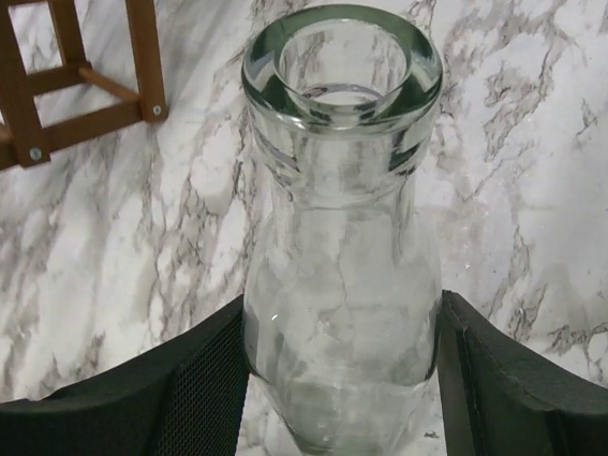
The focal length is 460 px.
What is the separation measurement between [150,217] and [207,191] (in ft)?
0.195

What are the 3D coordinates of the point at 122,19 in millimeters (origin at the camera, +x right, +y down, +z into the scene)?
(-182, -212, 508)

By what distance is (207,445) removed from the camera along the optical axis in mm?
97

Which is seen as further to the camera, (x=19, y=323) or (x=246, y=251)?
(x=19, y=323)

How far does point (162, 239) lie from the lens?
16.23 inches

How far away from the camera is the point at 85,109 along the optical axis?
1.630 feet

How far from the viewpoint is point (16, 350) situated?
0.454 metres

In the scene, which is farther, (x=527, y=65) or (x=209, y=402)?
(x=527, y=65)

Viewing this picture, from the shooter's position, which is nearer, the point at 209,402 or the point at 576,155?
the point at 209,402

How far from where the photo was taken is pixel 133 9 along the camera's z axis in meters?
0.383

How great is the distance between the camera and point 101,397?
0.241 ft

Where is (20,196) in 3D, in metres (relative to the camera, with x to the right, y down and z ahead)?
(-0.280, -0.030, 0.506)

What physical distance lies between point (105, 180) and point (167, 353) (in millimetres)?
398

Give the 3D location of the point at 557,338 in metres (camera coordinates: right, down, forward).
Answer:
(0.153, 0.067, 0.260)

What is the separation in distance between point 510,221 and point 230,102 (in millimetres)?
258

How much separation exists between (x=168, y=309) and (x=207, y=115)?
0.170 metres

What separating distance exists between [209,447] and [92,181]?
0.418m

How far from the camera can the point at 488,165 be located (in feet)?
0.999

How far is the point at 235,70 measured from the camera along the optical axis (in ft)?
1.397

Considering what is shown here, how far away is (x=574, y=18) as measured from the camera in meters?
0.303

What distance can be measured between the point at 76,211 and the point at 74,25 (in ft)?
0.575

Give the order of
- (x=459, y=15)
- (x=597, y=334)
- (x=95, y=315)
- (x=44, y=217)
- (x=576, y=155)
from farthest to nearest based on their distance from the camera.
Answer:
(x=44, y=217) > (x=95, y=315) > (x=459, y=15) > (x=576, y=155) > (x=597, y=334)

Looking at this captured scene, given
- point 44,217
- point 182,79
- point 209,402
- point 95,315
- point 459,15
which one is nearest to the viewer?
point 209,402
